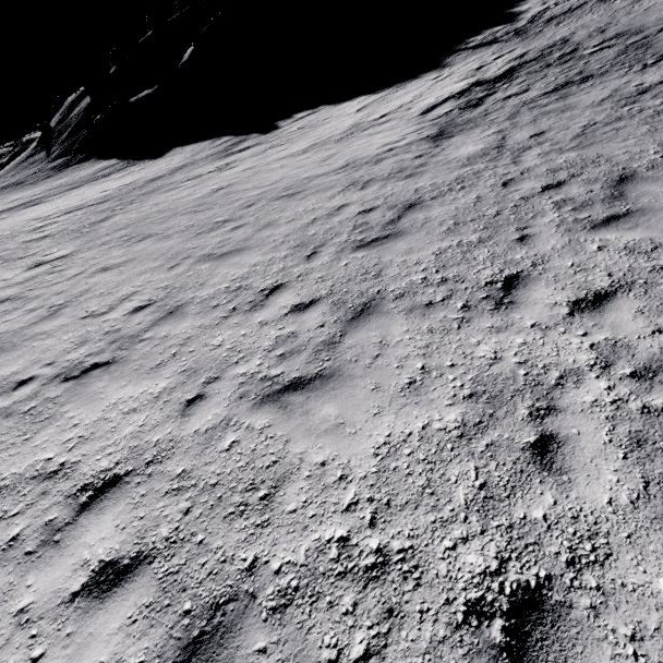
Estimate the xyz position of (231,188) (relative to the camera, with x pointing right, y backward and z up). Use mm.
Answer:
(-4397, -15471, 6338)

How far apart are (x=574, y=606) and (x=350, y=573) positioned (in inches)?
58.0

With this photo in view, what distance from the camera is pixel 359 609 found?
2.46 meters

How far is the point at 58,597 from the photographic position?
10.1 ft

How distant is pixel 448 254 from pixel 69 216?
2344 centimetres

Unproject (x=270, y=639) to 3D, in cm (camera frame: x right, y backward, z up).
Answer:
(-42, -246, -215)

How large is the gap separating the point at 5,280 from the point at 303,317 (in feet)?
43.9

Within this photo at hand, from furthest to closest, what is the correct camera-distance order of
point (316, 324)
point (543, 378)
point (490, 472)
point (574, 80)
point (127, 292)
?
point (574, 80)
point (127, 292)
point (316, 324)
point (543, 378)
point (490, 472)

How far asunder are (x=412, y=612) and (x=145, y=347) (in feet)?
19.1

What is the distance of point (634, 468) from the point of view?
108 inches

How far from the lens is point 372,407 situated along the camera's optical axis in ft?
12.9

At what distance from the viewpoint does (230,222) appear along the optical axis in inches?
440

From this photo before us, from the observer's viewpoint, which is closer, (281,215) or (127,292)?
(127,292)

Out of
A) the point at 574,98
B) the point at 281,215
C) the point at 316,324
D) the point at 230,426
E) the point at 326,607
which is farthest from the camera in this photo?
the point at 574,98

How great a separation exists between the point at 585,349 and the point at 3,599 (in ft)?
20.3

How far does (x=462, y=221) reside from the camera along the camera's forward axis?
277 inches

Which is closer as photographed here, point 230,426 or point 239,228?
point 230,426

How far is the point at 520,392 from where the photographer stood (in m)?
3.59

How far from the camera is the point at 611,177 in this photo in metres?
6.83

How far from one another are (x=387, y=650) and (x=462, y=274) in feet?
15.8

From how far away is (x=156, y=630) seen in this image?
8.83ft

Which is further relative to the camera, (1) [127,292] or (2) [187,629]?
(1) [127,292]

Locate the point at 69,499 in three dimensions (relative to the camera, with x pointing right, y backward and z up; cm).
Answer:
(-290, -393, -187)
